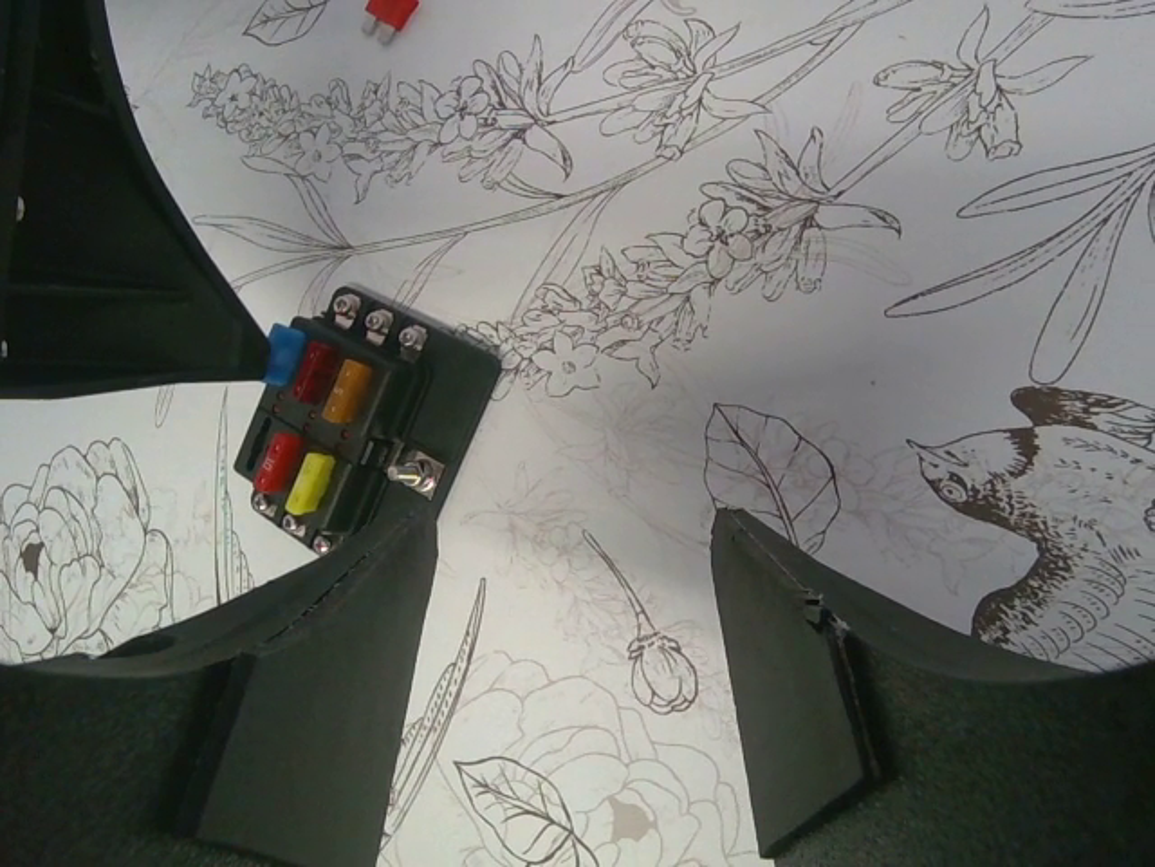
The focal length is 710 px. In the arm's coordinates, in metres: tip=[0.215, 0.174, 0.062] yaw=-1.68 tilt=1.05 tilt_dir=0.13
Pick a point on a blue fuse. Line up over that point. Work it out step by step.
Blue fuse: pixel (286, 342)
Where the gripper would land: (640, 524)
Gap right in the picture: about -0.104 m
Gap up in the picture: about 0.056 m
Picture right, in the arm's axes = (cos(yaw), sin(yaw)) = (cos(-1.68), sin(-1.68)) = (-0.109, -0.994)
Picture up, in the arm's axes = (-sin(yaw), cos(yaw)) = (0.994, -0.109)
Move = gap right * picture right + gap up * picture up = -0.104 * (-0.109, -0.994) + 0.056 * (0.994, -0.109) = (0.067, 0.097) m
New position = tip + move = (0.215, 0.174) + (0.067, 0.097) = (0.282, 0.271) m
Length of the move = sqrt(0.067^2 + 0.097^2) = 0.118 m
Already lined up (within 0.02 m)? 0.118 >= 0.02, so no
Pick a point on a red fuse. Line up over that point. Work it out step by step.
Red fuse: pixel (278, 468)
Where the gripper would land: (640, 524)
Gap right in the picture: about -0.109 m
Gap up in the picture: about 0.017 m
Picture right, in the arm's axes = (cos(yaw), sin(yaw)) = (cos(-1.68), sin(-1.68)) = (-0.109, -0.994)
Picture up, in the arm's axes = (-sin(yaw), cos(yaw)) = (0.994, -0.109)
Move = gap right * picture right + gap up * picture up = -0.109 * (-0.109, -0.994) + 0.017 * (0.994, -0.109) = (0.029, 0.106) m
New position = tip + move = (0.215, 0.174) + (0.029, 0.106) = (0.244, 0.280) m
Length of the move = sqrt(0.029^2 + 0.106^2) = 0.110 m
Already lined up (within 0.02 m)? 0.110 >= 0.02, so no
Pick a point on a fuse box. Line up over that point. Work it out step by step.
Fuse box: pixel (374, 398)
Where the gripper would land: (640, 524)
Gap right in the picture: about -0.074 m
Gap up in the picture: about 0.037 m
Picture right, in the arm's axes = (cos(yaw), sin(yaw)) = (cos(-1.68), sin(-1.68)) = (-0.109, -0.994)
Picture up, in the arm's axes = (-sin(yaw), cos(yaw)) = (0.994, -0.109)
Move = gap right * picture right + gap up * picture up = -0.074 * (-0.109, -0.994) + 0.037 * (0.994, -0.109) = (0.045, 0.070) m
New position = tip + move = (0.215, 0.174) + (0.045, 0.070) = (0.260, 0.244) m
Length of the move = sqrt(0.045^2 + 0.070^2) = 0.083 m
Already lined up (within 0.02 m)? 0.083 >= 0.02, so no
